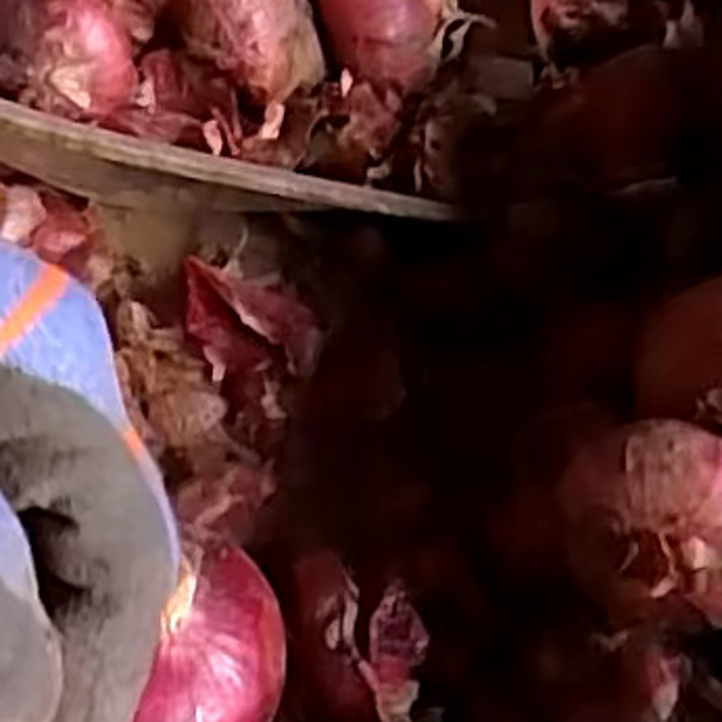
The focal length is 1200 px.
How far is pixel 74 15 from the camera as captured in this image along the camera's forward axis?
0.598 m

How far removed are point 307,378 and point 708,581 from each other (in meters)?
0.246

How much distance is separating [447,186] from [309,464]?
16.0cm

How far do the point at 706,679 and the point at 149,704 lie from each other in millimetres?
207

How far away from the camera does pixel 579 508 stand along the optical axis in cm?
46.4

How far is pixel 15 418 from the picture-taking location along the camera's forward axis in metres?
0.187

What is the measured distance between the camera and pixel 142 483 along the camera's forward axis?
198mm

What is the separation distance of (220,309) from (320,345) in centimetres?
5.6

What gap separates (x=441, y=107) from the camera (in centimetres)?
67.1

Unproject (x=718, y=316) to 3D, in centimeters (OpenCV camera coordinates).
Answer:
(14.4, -1.8, 50.3)

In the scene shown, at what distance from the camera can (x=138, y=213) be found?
2.172 ft

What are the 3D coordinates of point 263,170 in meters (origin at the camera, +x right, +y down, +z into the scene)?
(-0.049, -0.095, 0.596)

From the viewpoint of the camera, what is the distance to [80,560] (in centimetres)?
19.5

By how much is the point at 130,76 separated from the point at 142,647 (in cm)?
47.1

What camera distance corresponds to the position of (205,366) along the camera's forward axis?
0.622 meters

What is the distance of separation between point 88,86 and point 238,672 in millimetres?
307

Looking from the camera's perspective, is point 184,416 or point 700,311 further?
point 184,416

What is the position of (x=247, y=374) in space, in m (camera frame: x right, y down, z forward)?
(-0.059, 0.007, 0.617)

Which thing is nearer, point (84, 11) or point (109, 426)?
point (109, 426)

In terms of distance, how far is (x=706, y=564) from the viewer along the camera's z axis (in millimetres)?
437

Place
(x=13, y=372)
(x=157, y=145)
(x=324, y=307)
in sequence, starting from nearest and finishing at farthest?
(x=13, y=372), (x=157, y=145), (x=324, y=307)

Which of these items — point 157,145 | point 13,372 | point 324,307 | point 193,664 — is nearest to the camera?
point 13,372

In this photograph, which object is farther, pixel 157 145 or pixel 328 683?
pixel 157 145
